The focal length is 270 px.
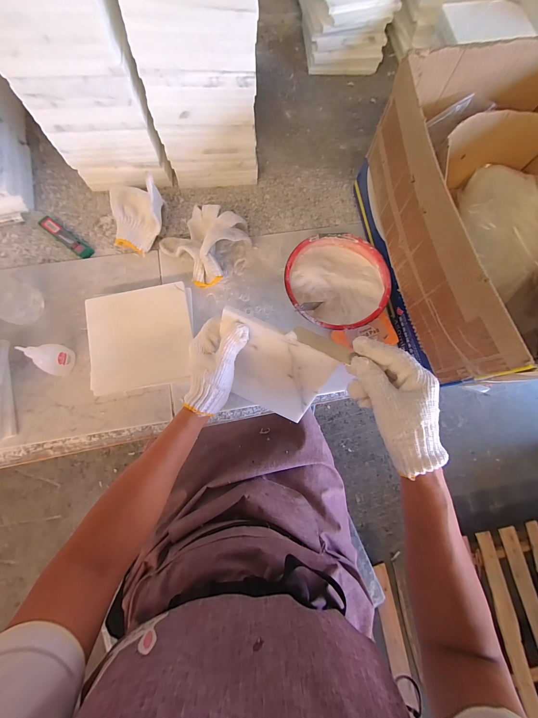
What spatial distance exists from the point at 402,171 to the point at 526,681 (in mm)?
1550

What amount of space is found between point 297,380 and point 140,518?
24.0 centimetres

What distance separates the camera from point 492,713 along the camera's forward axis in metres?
0.203

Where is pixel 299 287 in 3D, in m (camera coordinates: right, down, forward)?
(0.050, -0.117, 0.445)

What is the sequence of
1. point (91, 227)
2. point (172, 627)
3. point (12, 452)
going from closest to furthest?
point (172, 627) < point (12, 452) < point (91, 227)

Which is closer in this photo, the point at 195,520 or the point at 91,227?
the point at 195,520

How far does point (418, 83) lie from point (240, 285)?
1.217ft

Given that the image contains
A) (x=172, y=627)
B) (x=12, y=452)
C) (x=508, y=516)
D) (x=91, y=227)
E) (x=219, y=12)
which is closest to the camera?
(x=172, y=627)

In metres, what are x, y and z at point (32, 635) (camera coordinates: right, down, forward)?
(-0.174, 0.203, 0.199)

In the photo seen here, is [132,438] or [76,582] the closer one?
[76,582]

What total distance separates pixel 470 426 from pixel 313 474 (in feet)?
3.672

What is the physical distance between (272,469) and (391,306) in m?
0.349

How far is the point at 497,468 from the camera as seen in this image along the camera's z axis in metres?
1.151

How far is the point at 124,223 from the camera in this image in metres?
0.467

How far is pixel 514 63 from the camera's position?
373 millimetres

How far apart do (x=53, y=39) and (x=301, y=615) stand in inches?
25.59

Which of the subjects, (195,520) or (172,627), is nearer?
(172,627)

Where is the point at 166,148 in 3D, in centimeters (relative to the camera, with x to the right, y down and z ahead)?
(-17.2, -35.5, 45.8)

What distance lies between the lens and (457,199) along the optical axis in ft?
1.525

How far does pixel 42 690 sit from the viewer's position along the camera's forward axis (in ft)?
0.585

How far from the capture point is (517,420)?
1.262 metres

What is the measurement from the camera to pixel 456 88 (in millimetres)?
390

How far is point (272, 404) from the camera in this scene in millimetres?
423
